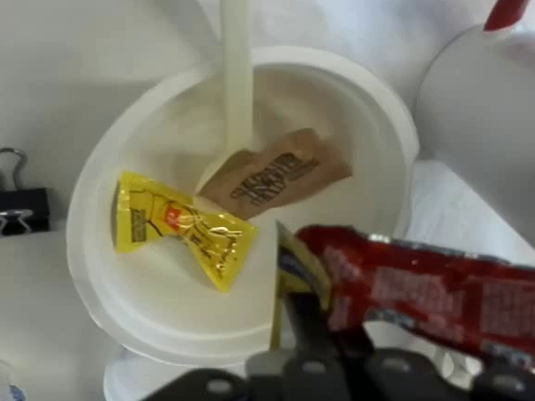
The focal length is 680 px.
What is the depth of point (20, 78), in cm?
27.8
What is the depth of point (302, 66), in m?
0.248
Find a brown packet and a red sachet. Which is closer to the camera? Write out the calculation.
Brown packet: at (280, 172), depth ≈ 31.4 cm
Red sachet: at (453, 295), depth ≈ 15.2 cm
Compare the depths: 15.2 < 31.4
Closer: red sachet
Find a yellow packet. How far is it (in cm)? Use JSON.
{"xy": [189, 227], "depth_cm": 32.6}
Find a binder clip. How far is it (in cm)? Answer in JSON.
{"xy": [11, 208], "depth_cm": 29.9}
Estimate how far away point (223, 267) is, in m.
0.344
